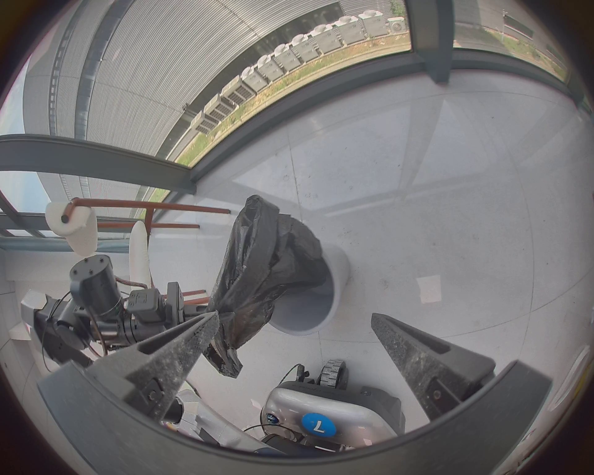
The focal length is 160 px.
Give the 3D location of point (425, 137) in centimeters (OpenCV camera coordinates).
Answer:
(41.2, -32.3, 36.5)

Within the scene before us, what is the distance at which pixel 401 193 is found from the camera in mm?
421

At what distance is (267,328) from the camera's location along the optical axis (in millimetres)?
683

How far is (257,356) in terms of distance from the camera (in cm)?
71.9

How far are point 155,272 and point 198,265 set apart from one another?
4.293ft

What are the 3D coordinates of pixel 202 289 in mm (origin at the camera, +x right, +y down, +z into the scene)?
(-618, 336, 955)

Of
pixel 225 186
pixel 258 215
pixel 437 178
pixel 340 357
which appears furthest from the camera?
pixel 225 186

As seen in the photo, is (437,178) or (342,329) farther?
(342,329)

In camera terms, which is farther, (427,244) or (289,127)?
(289,127)

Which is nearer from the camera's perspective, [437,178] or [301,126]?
[437,178]

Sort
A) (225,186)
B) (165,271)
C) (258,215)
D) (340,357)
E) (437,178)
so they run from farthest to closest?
(165,271)
(225,186)
(340,357)
(437,178)
(258,215)

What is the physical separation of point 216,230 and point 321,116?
2.536ft

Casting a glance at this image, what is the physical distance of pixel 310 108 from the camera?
558mm

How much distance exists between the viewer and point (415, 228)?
0.40 meters

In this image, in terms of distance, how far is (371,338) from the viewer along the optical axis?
1.510 feet

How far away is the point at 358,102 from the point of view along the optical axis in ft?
1.52

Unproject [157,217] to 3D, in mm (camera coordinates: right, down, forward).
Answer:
(-1595, -253, 1486)

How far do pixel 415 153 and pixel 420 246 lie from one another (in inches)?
11.29

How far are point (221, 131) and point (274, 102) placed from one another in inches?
12.93

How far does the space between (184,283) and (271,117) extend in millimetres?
1282

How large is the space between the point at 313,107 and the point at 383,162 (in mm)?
385

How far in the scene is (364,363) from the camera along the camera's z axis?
18.24 inches

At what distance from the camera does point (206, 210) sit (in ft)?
2.28
